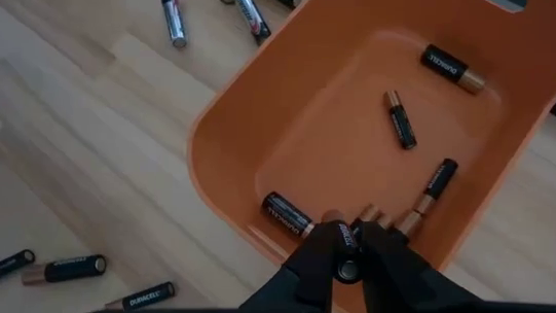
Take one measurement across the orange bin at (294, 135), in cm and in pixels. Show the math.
Real size ≈ 14.3 cm
Edges: (289, 18), (498, 182)
Apparent size = √((498 − 289)² + (182 − 18)²) = 266 px
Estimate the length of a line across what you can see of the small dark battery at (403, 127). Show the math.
Real size ≈ 4.5 cm
Edges: (389, 91), (411, 148)
Apparent size = √((411 − 389)² + (148 − 91)²) = 61 px
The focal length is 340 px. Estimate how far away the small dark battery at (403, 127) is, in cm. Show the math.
Distance from the camera = focal length × real size ÷ apparent size = 340 × 4.5 ÷ 61 = 25.1 cm
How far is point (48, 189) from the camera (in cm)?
24.3
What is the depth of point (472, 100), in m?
0.240
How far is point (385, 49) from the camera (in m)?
0.256
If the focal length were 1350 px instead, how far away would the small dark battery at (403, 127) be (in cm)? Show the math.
Distance from the camera = focal length × real size ÷ apparent size = 1350 × 4.5 ÷ 61 = 99.6 cm
